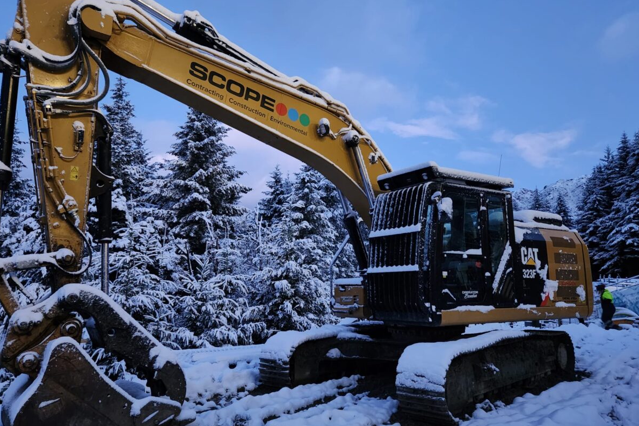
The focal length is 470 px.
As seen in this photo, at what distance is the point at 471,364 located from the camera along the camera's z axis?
16.8 ft

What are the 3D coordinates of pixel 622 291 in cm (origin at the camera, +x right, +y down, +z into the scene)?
(1386, 362, 2167)

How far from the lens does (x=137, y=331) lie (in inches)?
144

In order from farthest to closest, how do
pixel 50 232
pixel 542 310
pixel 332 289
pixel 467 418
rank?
pixel 332 289, pixel 542 310, pixel 467 418, pixel 50 232

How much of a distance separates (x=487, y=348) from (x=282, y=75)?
13.1ft

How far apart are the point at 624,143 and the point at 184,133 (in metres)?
36.5

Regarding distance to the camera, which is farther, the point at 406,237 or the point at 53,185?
the point at 406,237

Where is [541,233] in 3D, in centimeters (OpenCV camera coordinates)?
(301, 28, 642)

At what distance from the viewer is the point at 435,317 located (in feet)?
16.3

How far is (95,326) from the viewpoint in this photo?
3645mm

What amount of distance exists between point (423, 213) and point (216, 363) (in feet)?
11.5

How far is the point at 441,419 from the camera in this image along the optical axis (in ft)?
14.3

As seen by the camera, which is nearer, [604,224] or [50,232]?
[50,232]

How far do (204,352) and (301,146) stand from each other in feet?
13.2

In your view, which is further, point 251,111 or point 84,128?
point 251,111

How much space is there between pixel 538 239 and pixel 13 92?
6.09 meters

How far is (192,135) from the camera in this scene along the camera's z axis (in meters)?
16.8

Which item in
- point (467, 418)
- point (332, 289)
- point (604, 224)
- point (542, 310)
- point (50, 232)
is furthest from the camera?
point (604, 224)

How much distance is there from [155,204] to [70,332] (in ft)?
48.2

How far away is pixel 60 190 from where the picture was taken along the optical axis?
12.7 ft

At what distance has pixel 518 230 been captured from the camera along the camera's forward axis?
6.11m

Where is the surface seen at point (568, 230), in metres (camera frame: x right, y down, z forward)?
(3.80, 0.27, 7.21)

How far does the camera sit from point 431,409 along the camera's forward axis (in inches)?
172
